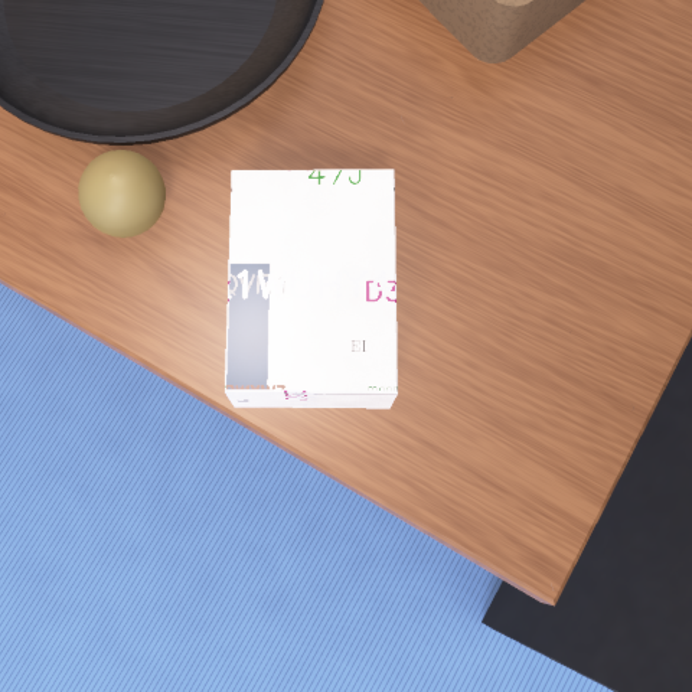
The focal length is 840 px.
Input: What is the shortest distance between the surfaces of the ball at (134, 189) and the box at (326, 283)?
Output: around 0.037 m
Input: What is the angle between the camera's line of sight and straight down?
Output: around 13°
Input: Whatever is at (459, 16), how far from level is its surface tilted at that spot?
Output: around 90°
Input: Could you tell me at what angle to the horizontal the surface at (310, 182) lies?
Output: around 0°
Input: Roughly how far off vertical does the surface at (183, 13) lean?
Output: around 90°
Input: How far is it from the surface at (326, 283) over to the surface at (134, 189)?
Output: around 0.106 m
